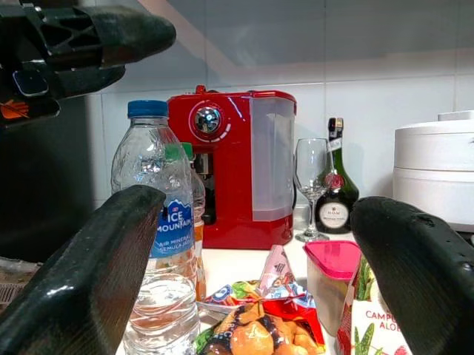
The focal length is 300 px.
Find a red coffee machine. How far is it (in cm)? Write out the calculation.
Pixel: (235, 170)
Endpoints: (230, 248), (232, 92)
Span in pixels = sqrt((232 - 230)^2 + (248 - 92)^2) = 156 px
True span: about 27.6 cm
Distance = focal length * true span / span in pixels = 300 * 27.6 / 156 = 53.1 cm
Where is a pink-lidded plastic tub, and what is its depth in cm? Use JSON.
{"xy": [333, 278], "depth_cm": 26.5}
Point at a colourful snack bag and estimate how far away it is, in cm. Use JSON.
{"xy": [258, 317], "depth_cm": 24.1}
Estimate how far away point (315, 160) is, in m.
0.610
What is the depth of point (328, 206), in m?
0.597
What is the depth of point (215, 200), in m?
0.555
